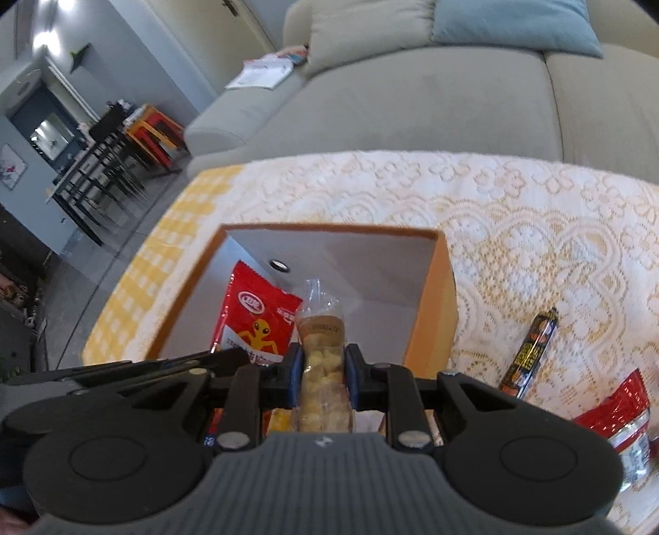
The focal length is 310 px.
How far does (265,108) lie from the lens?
776 millimetres

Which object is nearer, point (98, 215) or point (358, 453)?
point (358, 453)

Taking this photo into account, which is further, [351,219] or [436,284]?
[351,219]

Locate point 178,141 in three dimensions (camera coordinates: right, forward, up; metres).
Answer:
(-1.243, 2.222, 1.156)

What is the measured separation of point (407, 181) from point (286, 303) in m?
0.244

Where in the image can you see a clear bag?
[320,353]

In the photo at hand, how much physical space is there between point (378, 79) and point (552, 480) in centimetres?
73.1

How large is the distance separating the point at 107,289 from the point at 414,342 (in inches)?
85.84

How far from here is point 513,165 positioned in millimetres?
310

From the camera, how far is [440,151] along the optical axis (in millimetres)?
394

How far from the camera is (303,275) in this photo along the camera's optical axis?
308 mm

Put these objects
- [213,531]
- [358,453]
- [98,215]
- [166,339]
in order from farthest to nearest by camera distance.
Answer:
[98,215] → [166,339] → [358,453] → [213,531]

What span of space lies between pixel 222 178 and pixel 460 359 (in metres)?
0.600

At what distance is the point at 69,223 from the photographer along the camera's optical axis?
317.5 centimetres

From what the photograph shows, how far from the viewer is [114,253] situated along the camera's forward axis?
197.4cm

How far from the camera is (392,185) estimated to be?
1.246 ft

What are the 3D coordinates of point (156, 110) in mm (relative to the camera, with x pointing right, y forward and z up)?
(-1351, 1931, 1342)

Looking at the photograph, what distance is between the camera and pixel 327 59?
0.736m
